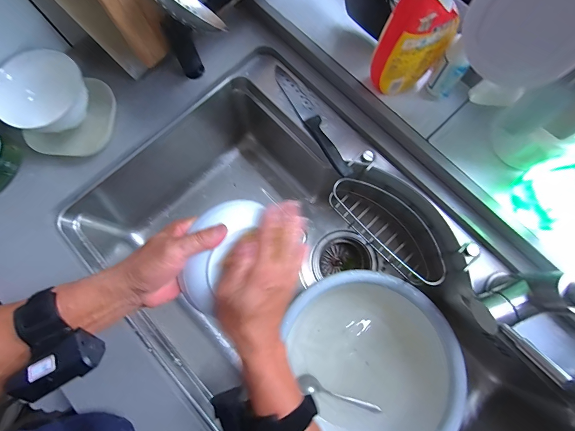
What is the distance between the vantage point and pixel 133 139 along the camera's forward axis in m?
0.493

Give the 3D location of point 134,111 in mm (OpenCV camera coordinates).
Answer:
(-250, -170, 499)

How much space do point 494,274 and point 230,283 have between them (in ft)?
1.260

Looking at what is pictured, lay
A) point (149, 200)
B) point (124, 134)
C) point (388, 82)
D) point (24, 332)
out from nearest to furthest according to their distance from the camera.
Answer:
point (24, 332)
point (388, 82)
point (124, 134)
point (149, 200)

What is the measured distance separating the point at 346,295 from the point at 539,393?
0.348 meters

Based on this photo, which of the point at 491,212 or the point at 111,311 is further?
the point at 491,212

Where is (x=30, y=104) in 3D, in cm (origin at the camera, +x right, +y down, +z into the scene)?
(-39.3, -16.9, 46.7)

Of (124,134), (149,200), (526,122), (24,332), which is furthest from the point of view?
(149,200)

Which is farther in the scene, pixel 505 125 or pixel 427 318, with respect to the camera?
pixel 427 318

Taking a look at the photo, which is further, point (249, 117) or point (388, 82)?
point (249, 117)

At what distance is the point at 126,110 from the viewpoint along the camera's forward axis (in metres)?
0.495

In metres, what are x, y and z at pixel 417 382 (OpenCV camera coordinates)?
(0.231, 0.299, 0.545)

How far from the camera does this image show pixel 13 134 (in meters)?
0.511

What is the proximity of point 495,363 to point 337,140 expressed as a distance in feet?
1.699

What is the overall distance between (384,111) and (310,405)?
419 millimetres

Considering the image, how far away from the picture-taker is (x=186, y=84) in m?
0.509

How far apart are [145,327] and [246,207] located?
253 millimetres

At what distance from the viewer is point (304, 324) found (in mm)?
609

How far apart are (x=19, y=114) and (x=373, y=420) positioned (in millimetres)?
771

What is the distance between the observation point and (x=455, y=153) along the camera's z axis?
45.7 centimetres

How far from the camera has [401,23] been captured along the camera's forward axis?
35.2 centimetres

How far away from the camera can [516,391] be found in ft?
1.776

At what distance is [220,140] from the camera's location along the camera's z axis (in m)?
0.636
